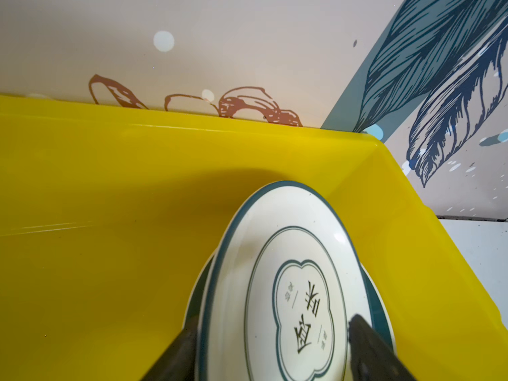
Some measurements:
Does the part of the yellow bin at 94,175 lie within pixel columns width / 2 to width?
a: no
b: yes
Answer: a
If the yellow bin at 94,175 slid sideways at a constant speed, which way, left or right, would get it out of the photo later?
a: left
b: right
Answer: b
